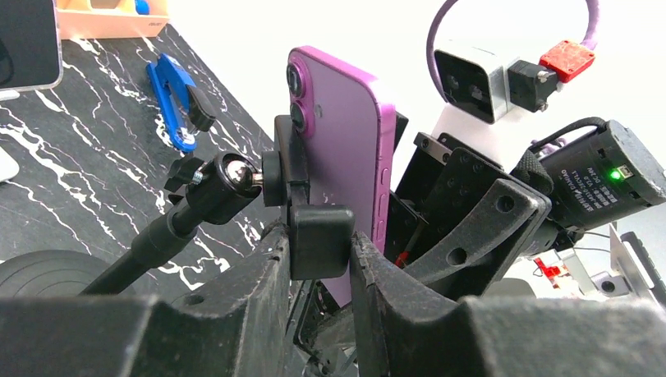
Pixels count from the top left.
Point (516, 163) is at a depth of 20.0 centimetres.
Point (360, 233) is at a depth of 13.3 centimetres.
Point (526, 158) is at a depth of 22.2 centimetres.
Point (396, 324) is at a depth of 4.7 centimetres.
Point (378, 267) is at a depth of 9.8 centimetres.
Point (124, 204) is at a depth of 34.1 centimetres.
